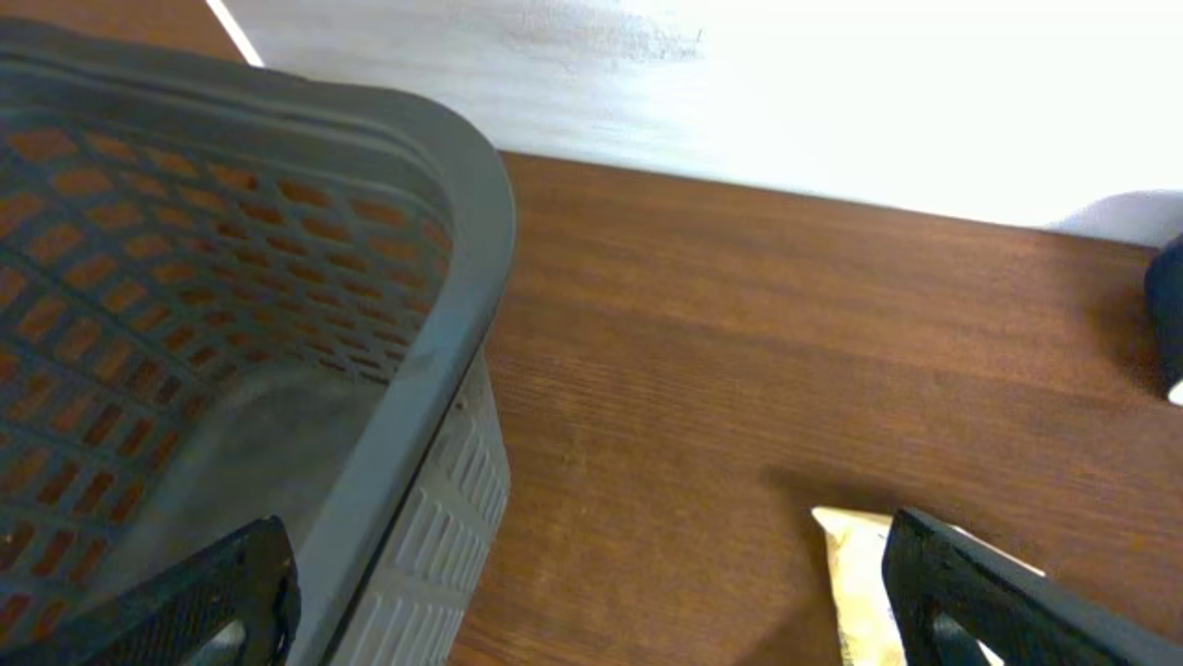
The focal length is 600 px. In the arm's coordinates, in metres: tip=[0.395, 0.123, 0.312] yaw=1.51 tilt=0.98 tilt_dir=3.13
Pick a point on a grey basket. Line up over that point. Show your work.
Grey basket: at (256, 215)
Where the gripper would land: (629, 647)
Offset right in the picture ≈ -0.173 m
Offset up in the picture ≈ 0.176 m
Picture right, in the arm's axes = (cos(yaw), sin(yaw)) = (cos(1.51), sin(1.51)) = (0.061, 0.998)
Picture up, in the arm's axes = (-sin(yaw), cos(yaw)) = (-0.998, 0.061)
Move = offset right * picture right + offset up * picture up = -0.173 * (0.061, 0.998) + 0.176 * (-0.998, 0.061) = (-0.186, -0.162) m
New position = tip + move = (0.395, 0.123) + (-0.186, -0.162) = (0.209, -0.039) m
Distance to move = sqrt((-0.186)^2 + (-0.162)^2) = 0.247 m
Lined up before moving (within 0.02 m)? 0.247 >= 0.02, so no
